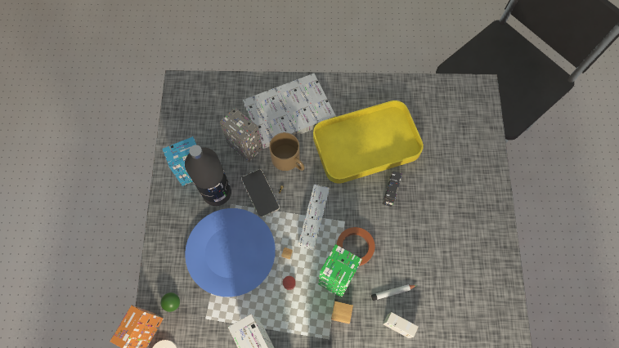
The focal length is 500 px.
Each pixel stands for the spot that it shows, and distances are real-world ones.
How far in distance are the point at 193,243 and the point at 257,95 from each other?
50.3cm

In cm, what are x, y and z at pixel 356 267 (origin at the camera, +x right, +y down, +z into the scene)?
(11.2, 22.6, 121.6)

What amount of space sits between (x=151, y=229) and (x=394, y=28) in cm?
186.0

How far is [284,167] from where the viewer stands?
1.517 metres

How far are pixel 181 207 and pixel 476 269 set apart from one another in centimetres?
87.4

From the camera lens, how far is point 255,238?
1.457 meters

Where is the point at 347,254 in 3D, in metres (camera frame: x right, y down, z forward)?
(0.094, 0.197, 1.227)

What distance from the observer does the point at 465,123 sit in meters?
1.601

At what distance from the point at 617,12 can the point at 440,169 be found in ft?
2.939

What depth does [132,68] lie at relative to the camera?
8.758ft

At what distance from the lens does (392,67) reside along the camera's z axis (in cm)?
268.0

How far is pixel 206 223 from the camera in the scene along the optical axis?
4.806ft

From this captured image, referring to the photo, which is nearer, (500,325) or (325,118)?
(500,325)

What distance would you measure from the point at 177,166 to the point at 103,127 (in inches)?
53.25

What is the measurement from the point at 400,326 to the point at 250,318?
433mm

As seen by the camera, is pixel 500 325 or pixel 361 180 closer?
pixel 500 325

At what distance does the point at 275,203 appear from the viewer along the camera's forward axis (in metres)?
1.494

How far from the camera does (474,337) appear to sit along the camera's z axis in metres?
1.369

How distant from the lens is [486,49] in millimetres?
2178

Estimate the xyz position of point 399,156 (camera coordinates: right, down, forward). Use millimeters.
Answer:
(276, -54, 1556)
